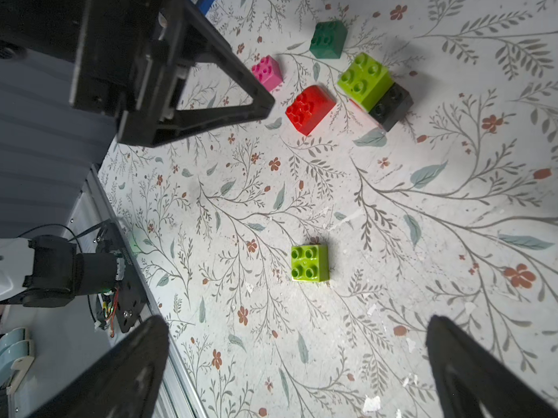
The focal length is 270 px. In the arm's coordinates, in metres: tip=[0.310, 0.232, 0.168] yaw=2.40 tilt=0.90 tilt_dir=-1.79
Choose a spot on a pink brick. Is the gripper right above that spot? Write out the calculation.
Pink brick: pixel (265, 71)
Where the gripper would land: (404, 293)
Gap right in the picture ≈ -0.142 m
Gap up in the picture ≈ 0.243 m
Picture right, in the arm's axes = (cos(yaw), sin(yaw)) = (cos(2.40), sin(2.40)) = (-0.737, 0.675)
Picture up, in the arm's axes = (-sin(yaw), cos(yaw)) = (-0.675, -0.737)
Move = gap right × picture right + gap up × picture up = -0.142 × (-0.737, 0.675) + 0.243 × (-0.675, -0.737) = (-0.059, -0.275) m
New position = tip + move = (0.310, 0.232) + (-0.059, -0.275) = (0.251, -0.043) m
Length of the move = √((-0.059)² + (-0.275)²) = 0.281 m
Lined up (within 0.02 m)? 0.281 ≥ 0.02, so no
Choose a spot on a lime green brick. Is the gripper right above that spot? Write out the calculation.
Lime green brick: pixel (366, 82)
Where the gripper would land: (404, 293)
Gap right in the picture ≈ 0.000 m
Gap up in the picture ≈ 0.151 m
Picture right, in the arm's axes = (cos(yaw), sin(yaw)) = (cos(2.40), sin(2.40)) = (-0.737, 0.675)
Picture up, in the arm's axes = (-sin(yaw), cos(yaw)) = (-0.675, -0.737)
Move = gap right × picture right + gap up × picture up = 0.000 × (-0.737, 0.675) + 0.151 × (-0.675, -0.737) = (-0.102, -0.111) m
New position = tip + move = (0.310, 0.232) + (-0.102, -0.111) = (0.208, 0.121) m
Length of the move = √((-0.102)² + (-0.111)²) = 0.151 m
Lined up (within 0.02 m)? 0.151 ≥ 0.02, so no
